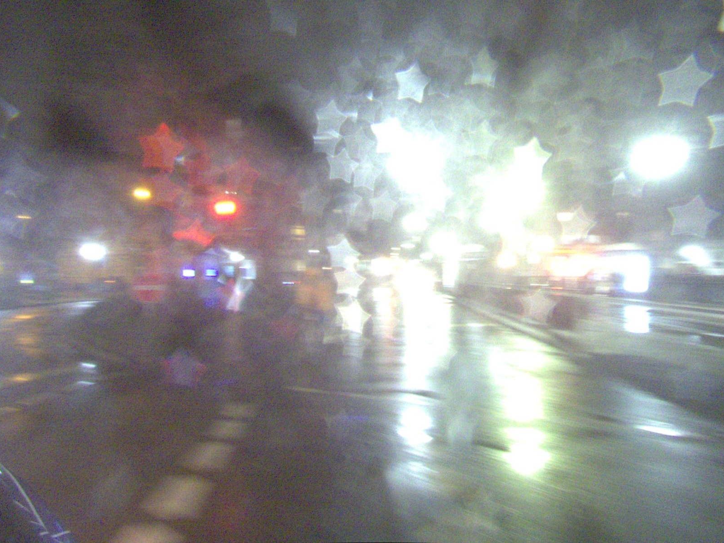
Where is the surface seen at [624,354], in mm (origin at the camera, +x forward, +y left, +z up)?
(7581, -4531, -1381)

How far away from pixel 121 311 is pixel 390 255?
6521 centimetres

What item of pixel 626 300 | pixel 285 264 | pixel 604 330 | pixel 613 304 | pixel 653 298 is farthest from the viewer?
pixel 285 264

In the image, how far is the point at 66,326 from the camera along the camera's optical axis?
14.3 metres

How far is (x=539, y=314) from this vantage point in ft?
36.3

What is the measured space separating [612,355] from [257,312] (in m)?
6.15

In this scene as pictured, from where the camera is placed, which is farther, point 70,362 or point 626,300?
point 626,300

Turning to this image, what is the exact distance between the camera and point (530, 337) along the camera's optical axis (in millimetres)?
9984

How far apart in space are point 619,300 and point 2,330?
87.1 feet

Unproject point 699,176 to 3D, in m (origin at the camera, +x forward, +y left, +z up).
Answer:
(48.77, -37.79, 10.31)

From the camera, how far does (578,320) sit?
866cm

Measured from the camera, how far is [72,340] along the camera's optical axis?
1128cm

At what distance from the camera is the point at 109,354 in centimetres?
907

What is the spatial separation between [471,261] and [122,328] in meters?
20.5

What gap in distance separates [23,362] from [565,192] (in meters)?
62.3

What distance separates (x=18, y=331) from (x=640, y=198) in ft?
175

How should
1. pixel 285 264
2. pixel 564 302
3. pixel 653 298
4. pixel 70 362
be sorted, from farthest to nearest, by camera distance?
pixel 285 264 → pixel 653 298 → pixel 564 302 → pixel 70 362

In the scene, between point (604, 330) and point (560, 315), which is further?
point (604, 330)

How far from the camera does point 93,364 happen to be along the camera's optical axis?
8923 millimetres

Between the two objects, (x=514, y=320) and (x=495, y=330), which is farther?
(x=514, y=320)

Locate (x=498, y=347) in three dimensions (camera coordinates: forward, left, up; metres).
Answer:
(8.98, -2.77, -1.49)

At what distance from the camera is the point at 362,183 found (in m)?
37.0

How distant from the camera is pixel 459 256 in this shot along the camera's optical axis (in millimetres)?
23730
